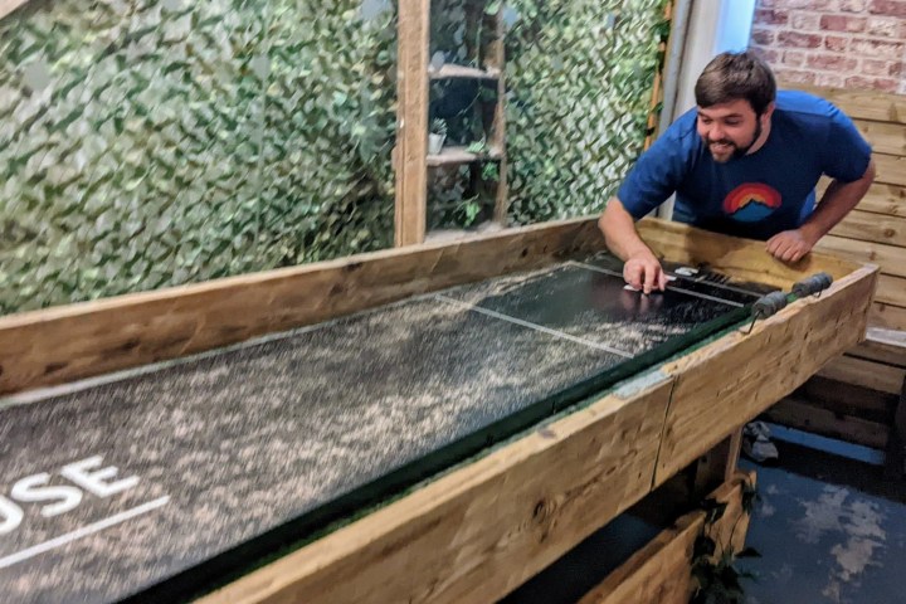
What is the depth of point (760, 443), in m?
3.084
